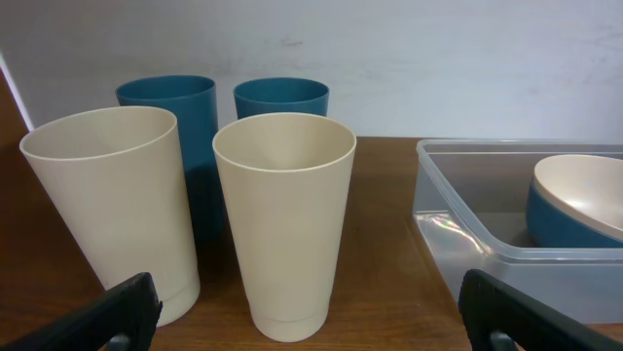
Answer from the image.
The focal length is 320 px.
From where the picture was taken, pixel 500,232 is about 381 millimeters away.
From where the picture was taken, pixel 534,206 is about 326 millimeters away.
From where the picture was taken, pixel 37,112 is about 617 millimeters away.
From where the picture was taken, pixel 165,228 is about 228 millimeters away.
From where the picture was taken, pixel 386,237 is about 374 millimeters away.
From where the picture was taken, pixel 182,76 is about 337 millimeters away.
